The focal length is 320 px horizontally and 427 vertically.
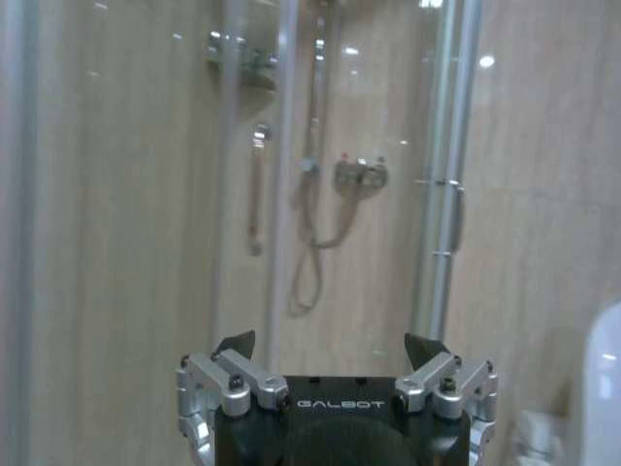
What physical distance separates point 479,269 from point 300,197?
72.3cm

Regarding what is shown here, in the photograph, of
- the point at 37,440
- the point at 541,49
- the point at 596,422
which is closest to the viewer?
the point at 37,440

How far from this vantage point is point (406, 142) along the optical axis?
1.228 metres

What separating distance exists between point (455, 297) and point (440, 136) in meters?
0.543

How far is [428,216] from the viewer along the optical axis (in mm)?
927

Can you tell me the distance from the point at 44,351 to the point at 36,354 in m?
0.011

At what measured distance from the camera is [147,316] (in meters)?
0.579

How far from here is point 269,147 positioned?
1.769 ft

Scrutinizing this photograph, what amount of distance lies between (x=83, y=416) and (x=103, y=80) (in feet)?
1.596

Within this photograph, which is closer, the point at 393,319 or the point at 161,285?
the point at 161,285

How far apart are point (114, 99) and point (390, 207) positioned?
938 millimetres

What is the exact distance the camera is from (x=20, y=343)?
0.585 metres

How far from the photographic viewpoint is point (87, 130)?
0.604 meters

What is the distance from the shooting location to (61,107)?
60.5 centimetres

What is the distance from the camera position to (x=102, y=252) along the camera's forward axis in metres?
0.594

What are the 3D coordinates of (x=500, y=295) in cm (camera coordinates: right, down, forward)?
(69.3, 17.6, 119.3)

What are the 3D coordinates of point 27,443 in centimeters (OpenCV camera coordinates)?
(-54.7, 29.8, 59.3)

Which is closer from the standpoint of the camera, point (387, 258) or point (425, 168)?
point (425, 168)

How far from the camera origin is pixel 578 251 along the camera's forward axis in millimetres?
1158

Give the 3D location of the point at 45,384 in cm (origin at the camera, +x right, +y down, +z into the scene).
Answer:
(-52.9, 22.1, 60.8)

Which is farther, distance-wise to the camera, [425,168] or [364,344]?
[364,344]

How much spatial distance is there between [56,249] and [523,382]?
145.8cm

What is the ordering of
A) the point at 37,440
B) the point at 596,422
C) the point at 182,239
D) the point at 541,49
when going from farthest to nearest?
the point at 541,49 > the point at 596,422 > the point at 37,440 > the point at 182,239
